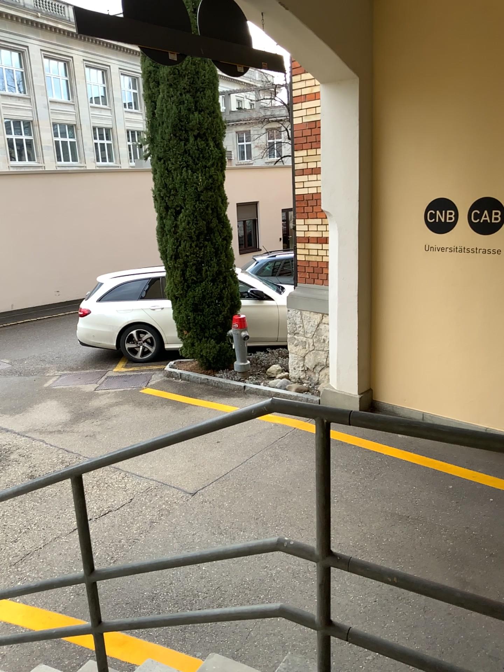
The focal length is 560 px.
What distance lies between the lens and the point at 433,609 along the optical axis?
3.28 metres

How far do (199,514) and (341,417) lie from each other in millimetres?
3092

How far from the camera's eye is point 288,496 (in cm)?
445

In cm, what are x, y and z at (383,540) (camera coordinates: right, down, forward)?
(91, 146, 384)

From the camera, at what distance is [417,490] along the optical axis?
4.44 metres

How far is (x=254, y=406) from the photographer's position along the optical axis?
5.42 feet

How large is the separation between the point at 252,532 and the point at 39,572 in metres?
1.45

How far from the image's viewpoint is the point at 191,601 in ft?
10.9

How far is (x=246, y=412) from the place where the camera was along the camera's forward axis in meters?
1.68

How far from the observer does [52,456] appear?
4719 millimetres

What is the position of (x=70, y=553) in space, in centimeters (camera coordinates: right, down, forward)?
(-128, 160, 395)

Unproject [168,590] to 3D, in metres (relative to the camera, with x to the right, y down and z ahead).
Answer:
(-0.50, 1.59, 3.38)

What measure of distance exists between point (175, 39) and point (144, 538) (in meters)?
3.48

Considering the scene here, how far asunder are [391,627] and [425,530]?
3.15 feet

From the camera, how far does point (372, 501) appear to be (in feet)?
14.2

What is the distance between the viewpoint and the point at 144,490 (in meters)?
4.68

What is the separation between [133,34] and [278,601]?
3.55m
